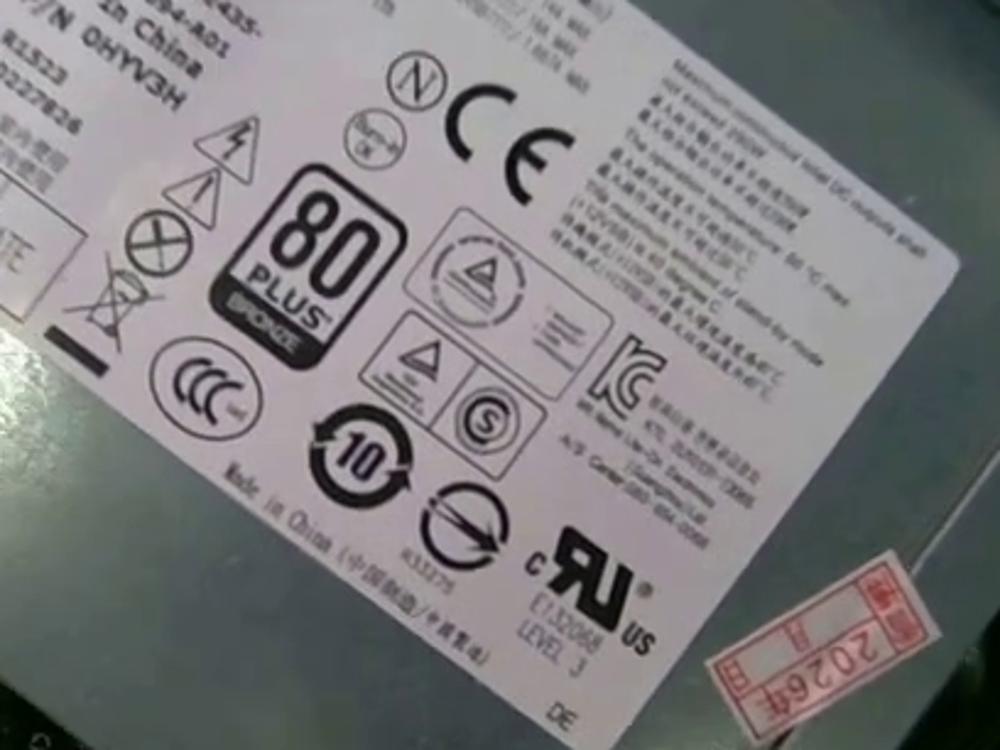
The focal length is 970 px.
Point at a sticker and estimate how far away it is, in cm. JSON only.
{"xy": [829, 648], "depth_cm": 6.6}
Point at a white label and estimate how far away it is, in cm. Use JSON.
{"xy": [344, 185], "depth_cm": 6.5}
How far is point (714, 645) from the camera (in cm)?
6.5
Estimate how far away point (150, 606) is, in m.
0.06
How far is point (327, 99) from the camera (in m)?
0.07
